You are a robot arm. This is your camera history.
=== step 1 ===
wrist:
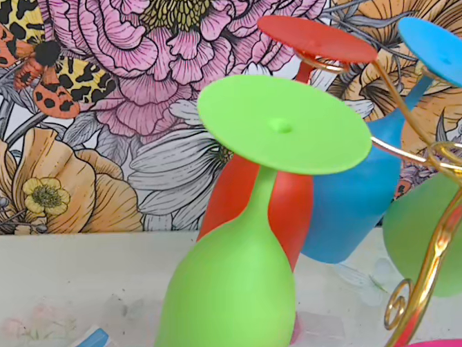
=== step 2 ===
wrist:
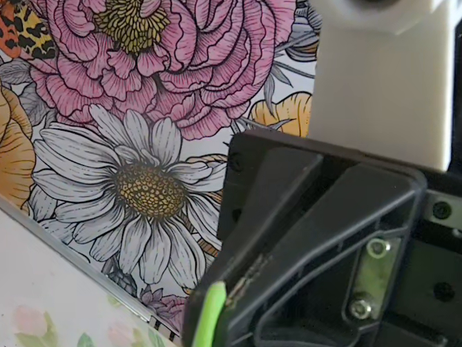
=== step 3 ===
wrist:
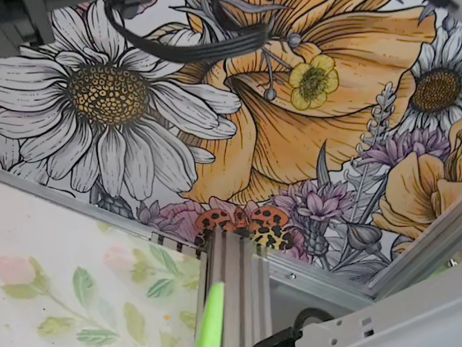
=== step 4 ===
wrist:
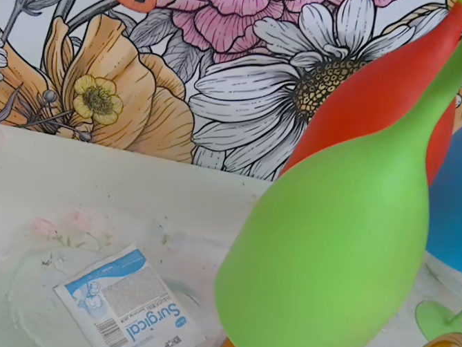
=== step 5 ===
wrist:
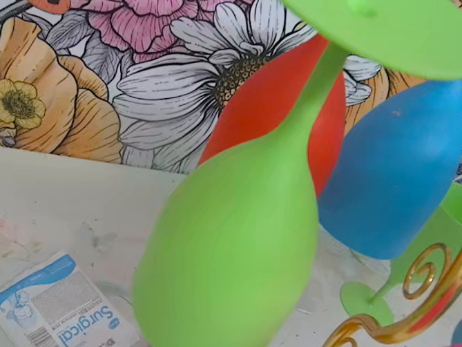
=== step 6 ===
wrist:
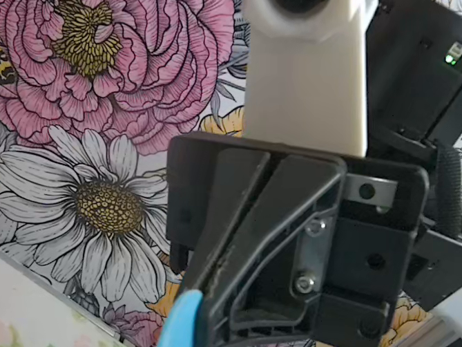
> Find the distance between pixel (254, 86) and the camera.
19.6 cm
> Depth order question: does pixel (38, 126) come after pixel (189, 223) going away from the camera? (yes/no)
Yes
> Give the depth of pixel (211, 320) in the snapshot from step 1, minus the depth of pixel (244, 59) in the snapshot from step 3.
-36.6 cm
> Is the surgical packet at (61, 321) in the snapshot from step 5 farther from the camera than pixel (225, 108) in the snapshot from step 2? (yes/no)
No
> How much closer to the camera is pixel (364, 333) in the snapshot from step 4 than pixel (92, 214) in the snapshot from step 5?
31.1 cm
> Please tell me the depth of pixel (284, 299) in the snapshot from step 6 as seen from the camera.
18.2 cm
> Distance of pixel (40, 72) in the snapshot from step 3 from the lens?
59.9 cm
